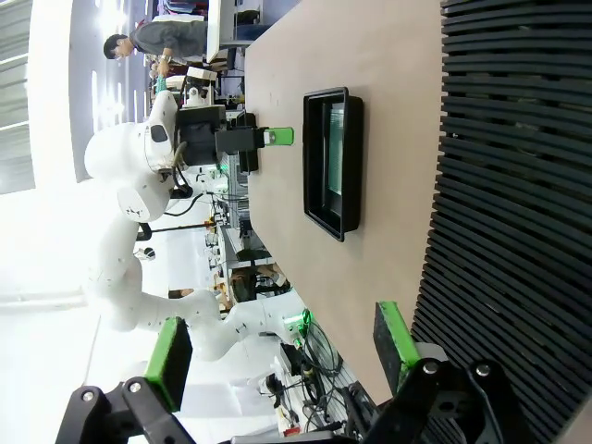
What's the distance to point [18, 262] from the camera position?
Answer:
134.8 inches
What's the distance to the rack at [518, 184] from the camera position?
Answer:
7.1 inches
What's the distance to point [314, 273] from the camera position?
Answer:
24.0 inches
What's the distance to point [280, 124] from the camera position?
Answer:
27.6 inches
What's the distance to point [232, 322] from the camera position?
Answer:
40.4 inches
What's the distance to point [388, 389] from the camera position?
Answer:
15.6 inches
